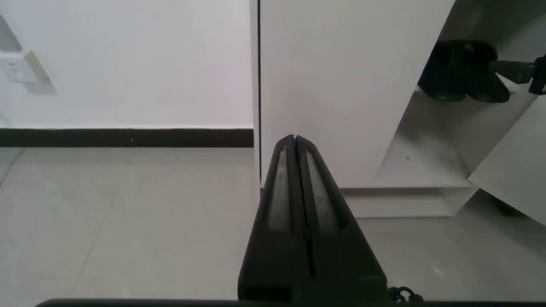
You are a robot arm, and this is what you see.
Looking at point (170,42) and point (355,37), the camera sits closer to point (355,37).
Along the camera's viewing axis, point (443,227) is 75.2cm out.
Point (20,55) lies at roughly 65.9cm from the camera.
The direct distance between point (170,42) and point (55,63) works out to 30.6cm.
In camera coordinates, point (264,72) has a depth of 42.5cm.
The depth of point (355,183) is 62.1cm.
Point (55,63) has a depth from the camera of 69.6cm.
